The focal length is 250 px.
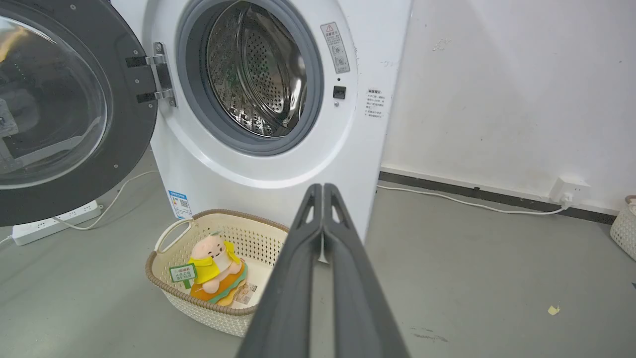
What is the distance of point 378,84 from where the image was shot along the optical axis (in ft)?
1.318

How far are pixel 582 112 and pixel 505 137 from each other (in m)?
0.224

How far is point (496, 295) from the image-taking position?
2.074ft

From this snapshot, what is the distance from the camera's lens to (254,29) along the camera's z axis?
68.6 cm

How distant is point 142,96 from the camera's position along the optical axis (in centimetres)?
52.1

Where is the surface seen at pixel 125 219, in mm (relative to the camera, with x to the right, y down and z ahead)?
(-671, 150, 838)

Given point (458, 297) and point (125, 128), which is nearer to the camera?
point (125, 128)

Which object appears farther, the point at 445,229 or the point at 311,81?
the point at 445,229

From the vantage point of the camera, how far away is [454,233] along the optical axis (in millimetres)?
829

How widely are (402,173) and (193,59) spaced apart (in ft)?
2.809

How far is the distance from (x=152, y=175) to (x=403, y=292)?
111.0 cm

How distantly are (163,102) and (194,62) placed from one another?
0.406 ft

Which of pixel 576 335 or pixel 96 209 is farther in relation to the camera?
pixel 96 209

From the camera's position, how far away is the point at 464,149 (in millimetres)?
921

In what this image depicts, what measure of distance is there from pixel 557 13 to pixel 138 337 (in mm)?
1355

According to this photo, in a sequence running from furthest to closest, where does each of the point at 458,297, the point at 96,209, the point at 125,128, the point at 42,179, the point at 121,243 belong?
the point at 96,209 → the point at 121,243 → the point at 458,297 → the point at 125,128 → the point at 42,179

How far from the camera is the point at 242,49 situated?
0.691 m

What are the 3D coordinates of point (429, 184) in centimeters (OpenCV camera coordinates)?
(47.5, 3.3, 103.0)

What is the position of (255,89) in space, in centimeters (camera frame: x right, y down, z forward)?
(-20.2, -28.4, 79.5)

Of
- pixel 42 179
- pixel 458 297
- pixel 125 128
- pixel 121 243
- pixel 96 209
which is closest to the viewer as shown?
pixel 42 179

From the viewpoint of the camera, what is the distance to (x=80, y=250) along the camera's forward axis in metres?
0.710

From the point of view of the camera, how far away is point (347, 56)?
41.4cm

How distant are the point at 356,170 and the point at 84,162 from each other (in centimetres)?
54.8
